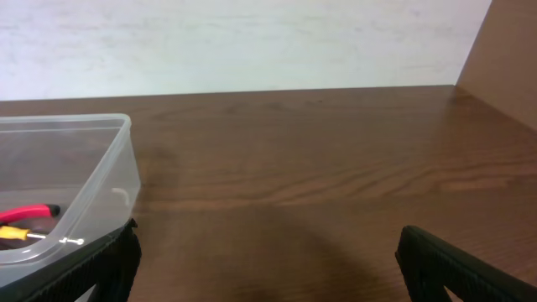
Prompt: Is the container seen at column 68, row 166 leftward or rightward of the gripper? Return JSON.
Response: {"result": "left"}

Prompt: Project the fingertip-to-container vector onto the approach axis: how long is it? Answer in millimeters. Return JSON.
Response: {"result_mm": 225}

